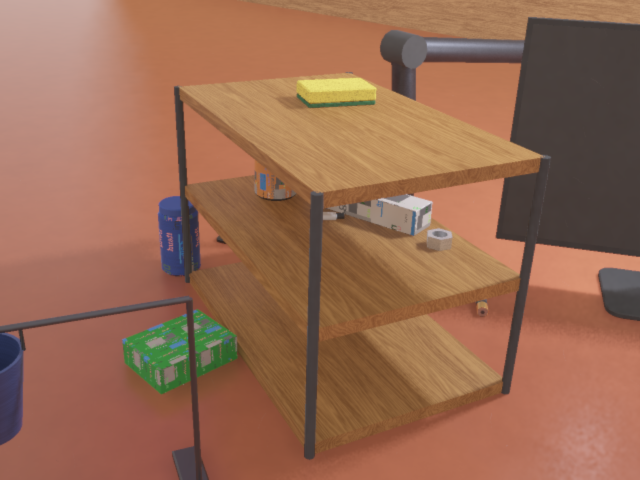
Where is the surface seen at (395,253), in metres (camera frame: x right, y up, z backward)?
(0.100, -0.018, -0.949)

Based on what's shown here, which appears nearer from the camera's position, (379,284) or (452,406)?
(379,284)

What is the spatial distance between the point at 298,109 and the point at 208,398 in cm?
40.7

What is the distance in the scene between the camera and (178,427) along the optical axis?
889 mm

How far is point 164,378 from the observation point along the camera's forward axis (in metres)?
0.939

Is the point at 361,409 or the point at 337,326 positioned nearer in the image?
the point at 337,326

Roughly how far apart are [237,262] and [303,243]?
35.2 centimetres

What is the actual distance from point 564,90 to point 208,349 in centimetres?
66.6

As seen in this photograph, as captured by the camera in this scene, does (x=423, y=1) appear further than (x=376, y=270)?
Yes

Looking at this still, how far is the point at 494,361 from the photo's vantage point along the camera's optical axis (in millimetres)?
1037

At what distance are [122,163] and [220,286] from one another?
0.707 meters

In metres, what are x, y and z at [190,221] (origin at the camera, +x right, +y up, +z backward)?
(-0.217, 0.031, -1.201)

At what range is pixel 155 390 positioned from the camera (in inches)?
37.55

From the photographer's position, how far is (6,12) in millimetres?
3848

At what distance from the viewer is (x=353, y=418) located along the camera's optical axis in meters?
0.887

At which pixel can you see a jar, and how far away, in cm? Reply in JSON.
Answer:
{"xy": [175, 237], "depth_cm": 120.2}

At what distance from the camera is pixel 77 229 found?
1401mm

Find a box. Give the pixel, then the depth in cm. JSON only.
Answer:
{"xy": [170, 351], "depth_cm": 96.6}

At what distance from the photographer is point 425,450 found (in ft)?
2.836
